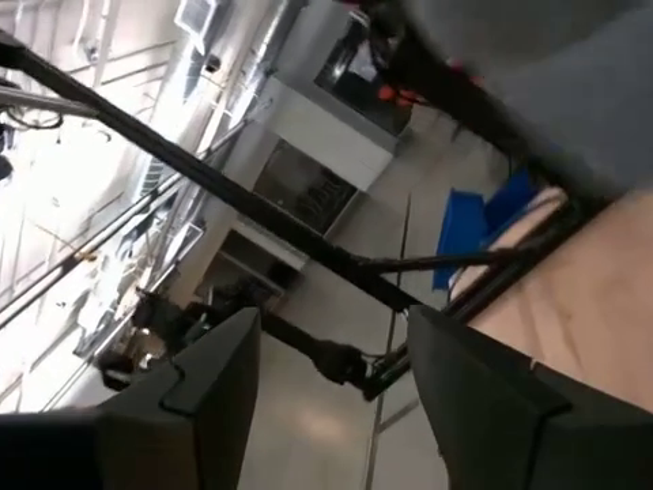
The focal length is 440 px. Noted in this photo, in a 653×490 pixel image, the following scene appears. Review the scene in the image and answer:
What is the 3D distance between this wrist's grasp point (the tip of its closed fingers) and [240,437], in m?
0.038

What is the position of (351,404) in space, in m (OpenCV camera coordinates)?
(0.195, 1.287, 3.536)

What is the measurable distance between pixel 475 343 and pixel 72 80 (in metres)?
0.913

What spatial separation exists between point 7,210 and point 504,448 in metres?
4.034

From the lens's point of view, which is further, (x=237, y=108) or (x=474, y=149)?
(x=237, y=108)

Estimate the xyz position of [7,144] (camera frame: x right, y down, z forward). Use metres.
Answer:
(-1.984, -0.623, 2.546)

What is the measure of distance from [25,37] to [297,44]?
3.433 metres

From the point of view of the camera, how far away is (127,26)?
11.098 feet

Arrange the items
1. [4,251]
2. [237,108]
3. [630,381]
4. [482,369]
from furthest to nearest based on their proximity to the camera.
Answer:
1. [237,108]
2. [4,251]
3. [630,381]
4. [482,369]

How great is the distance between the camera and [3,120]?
2.436 meters

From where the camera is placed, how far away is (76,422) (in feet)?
0.104

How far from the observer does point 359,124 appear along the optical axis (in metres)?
5.748

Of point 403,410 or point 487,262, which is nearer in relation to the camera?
point 487,262

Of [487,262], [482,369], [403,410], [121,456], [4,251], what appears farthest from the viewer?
[4,251]

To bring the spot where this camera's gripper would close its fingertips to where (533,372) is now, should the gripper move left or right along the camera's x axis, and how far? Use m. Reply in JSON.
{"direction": "right", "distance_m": 0.031}

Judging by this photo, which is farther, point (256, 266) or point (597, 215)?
point (256, 266)

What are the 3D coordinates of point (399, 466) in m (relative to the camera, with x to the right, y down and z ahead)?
(0.401, 1.233, 2.459)

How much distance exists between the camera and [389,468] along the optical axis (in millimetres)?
2520

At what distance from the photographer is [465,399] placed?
0.079m

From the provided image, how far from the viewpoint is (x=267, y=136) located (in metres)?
5.702

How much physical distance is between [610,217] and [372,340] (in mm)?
3378

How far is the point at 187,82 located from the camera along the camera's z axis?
4.442 m

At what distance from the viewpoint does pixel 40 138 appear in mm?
3071

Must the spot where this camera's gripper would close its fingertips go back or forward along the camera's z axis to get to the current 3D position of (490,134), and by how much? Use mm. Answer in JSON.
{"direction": "forward", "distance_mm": 571}

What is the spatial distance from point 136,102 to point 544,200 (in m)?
4.174

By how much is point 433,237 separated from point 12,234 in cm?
357.2

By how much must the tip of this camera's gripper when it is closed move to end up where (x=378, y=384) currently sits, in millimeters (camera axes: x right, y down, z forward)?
(118, 306, 919)
